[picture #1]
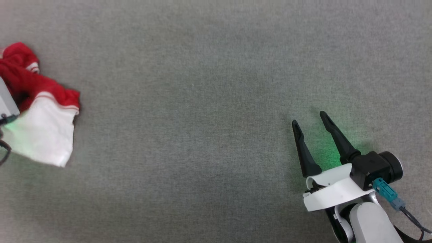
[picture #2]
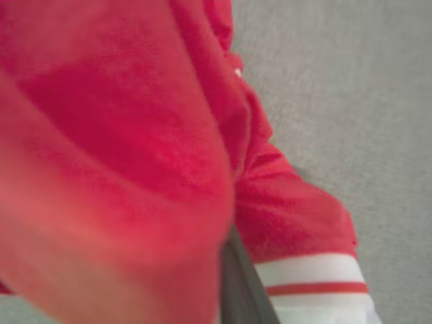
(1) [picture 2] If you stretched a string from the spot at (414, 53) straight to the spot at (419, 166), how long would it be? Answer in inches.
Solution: 3.4
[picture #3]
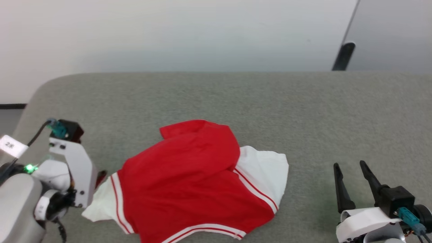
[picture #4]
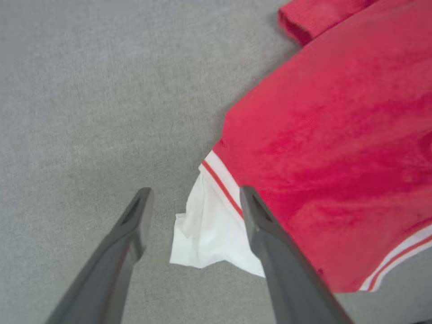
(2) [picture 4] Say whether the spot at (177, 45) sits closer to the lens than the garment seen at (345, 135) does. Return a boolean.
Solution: false
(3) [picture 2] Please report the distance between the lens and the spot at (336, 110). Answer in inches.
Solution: 6.0
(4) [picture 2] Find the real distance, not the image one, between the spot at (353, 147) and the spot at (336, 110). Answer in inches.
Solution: 1.1
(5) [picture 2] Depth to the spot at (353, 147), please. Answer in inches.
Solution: 6.0
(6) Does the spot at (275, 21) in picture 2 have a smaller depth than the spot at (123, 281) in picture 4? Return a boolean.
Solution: false
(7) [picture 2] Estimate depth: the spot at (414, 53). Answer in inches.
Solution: 6.8
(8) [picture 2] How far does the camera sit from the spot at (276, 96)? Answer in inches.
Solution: 5.7
